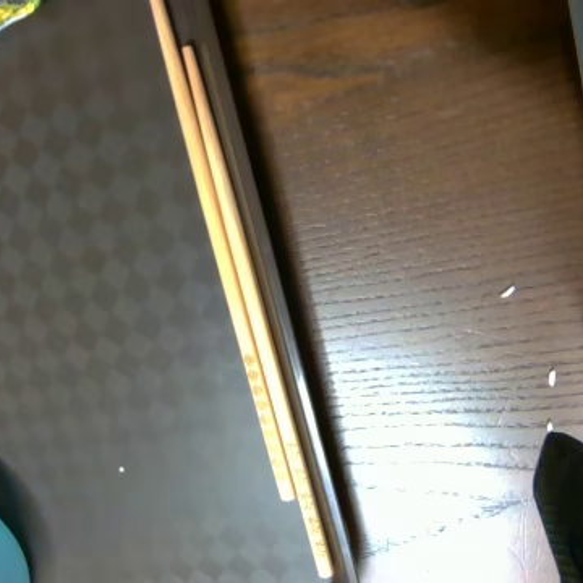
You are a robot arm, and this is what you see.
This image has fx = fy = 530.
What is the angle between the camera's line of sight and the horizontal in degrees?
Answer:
71 deg
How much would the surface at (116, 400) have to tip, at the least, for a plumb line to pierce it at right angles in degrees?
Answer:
0 deg
